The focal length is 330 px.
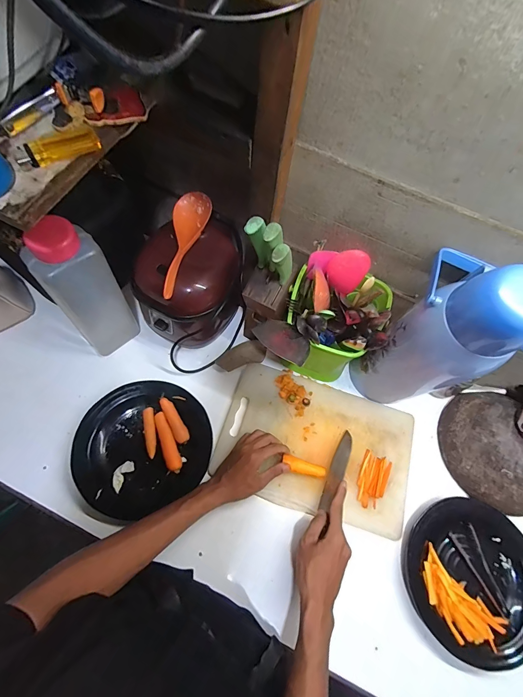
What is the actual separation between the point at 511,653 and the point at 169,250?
2.695 feet

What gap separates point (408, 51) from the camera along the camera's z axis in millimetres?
323

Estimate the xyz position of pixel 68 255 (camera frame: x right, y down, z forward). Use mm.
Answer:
(-256, -122, 437)

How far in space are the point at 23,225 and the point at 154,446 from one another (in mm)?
394

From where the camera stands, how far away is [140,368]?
0.65 m

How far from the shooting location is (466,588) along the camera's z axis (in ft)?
1.79

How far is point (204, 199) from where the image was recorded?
1.798ft

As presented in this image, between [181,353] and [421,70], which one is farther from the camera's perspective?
[181,353]

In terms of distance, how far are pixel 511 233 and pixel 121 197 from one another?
59.6cm

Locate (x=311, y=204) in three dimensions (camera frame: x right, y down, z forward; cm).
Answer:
(7.8, -22.4, 51.2)

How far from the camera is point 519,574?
0.55m

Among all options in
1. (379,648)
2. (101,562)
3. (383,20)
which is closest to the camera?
(383,20)

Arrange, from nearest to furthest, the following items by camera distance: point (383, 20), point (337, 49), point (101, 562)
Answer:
point (383, 20) → point (337, 49) → point (101, 562)

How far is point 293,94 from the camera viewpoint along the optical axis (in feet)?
1.14

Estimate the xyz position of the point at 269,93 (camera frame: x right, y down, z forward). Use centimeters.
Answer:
(0.8, -26.5, 34.4)

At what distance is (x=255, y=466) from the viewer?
540 mm

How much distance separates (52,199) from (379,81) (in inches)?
14.38

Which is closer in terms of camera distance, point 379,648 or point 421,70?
point 421,70

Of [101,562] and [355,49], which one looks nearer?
[355,49]

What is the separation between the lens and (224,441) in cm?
60.7

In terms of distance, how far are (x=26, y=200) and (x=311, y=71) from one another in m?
0.33

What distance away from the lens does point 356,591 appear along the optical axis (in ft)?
1.76

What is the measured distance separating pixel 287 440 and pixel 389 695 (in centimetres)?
38.6
